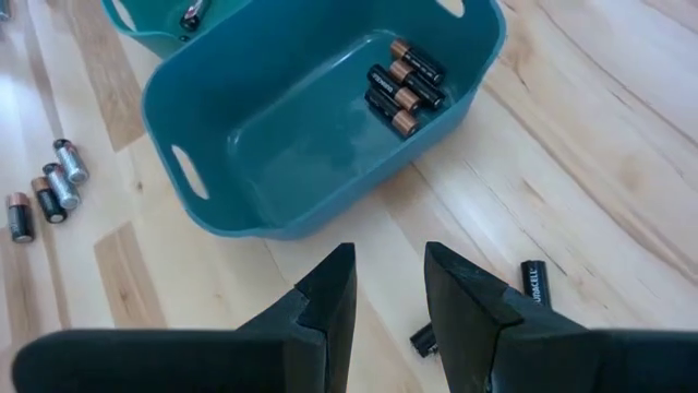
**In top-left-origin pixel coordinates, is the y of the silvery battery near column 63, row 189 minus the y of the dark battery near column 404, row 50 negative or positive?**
Positive

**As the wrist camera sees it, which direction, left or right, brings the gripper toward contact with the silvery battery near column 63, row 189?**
Left

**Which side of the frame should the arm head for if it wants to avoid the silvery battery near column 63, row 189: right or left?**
Right

